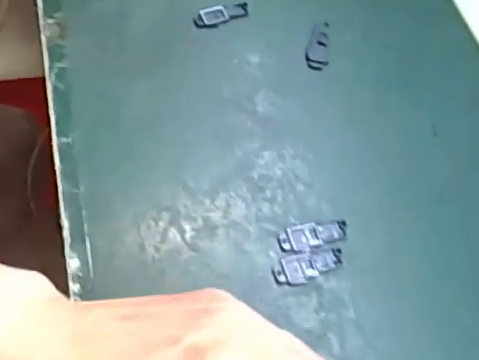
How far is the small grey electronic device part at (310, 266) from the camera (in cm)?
32.6
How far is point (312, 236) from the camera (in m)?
0.33
